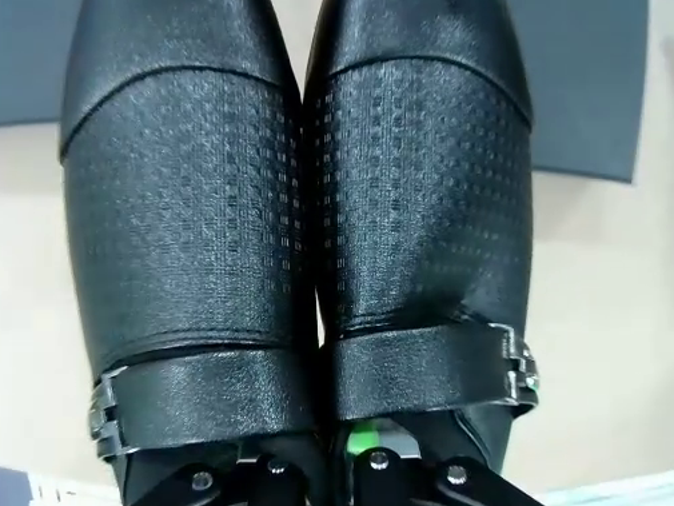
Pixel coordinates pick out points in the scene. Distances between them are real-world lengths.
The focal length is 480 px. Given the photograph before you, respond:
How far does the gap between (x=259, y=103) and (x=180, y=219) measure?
1.43 inches

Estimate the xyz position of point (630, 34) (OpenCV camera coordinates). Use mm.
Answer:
(230, -174, 304)

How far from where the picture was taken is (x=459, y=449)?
11.1 cm

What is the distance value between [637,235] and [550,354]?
14.7 cm

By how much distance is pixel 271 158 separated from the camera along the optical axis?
0.12 m

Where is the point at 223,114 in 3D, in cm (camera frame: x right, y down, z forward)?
(-2.8, -3.5, 11.6)

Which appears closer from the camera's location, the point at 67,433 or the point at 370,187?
the point at 370,187

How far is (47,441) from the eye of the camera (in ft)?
1.26

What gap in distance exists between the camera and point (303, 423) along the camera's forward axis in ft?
0.36

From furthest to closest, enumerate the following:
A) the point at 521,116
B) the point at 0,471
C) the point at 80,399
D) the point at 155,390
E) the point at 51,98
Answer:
the point at 0,471 → the point at 80,399 → the point at 51,98 → the point at 521,116 → the point at 155,390

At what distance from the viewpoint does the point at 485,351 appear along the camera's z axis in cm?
11.5

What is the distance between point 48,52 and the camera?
290 millimetres

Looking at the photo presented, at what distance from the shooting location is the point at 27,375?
0.38m

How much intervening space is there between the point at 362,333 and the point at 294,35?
1.081ft

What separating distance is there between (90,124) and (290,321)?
2.99 inches

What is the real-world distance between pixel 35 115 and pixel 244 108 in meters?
0.28

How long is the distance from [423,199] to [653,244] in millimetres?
415

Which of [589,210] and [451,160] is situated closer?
[451,160]

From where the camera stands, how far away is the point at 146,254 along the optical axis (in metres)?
0.11

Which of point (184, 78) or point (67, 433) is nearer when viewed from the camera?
point (184, 78)

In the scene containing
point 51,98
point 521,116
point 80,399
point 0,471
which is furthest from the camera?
point 0,471

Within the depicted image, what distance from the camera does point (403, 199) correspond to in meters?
0.12

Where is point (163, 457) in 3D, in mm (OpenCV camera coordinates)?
(-43, 50, 107)
